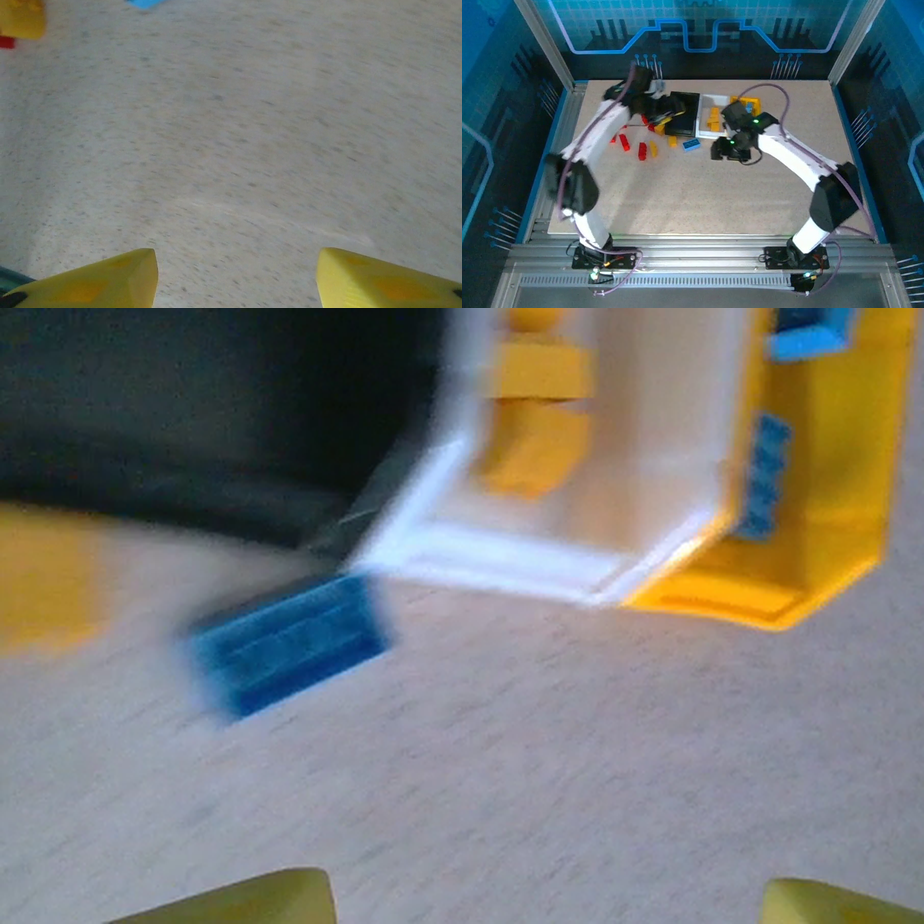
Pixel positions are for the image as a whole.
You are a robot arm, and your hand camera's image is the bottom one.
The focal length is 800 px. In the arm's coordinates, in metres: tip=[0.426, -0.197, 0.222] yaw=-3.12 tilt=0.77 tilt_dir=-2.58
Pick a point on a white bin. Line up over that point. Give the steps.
White bin: pixel (494, 556)
Going straight down, the gripper lands at: (138, 676)
Gap right in the image ≈ 0.110 m
Gap up in the image ≈ 0.039 m
Image right, in the arm's axes = (cos(yaw), sin(yaw)) = (cos(-3.12), sin(-3.12)) = (-1.000, -0.022)
Image up, in the arm's axes = (-sin(yaw), cos(yaw)) = (0.022, -1.000)
Move = gap right * image right + gap up * image up = 0.110 * (-1.000, -0.022) + 0.039 * (0.022, -1.000) = (-0.109, -0.041) m
Goal = tip + move = (0.426, -0.197) + (-0.109, -0.041) = (0.317, -0.238) m
Length of the move = sqrt((-0.109)^2 + (-0.041)^2) = 0.116 m
Already lined up (within 0.02 m)? 0.116 >= 0.02, so no
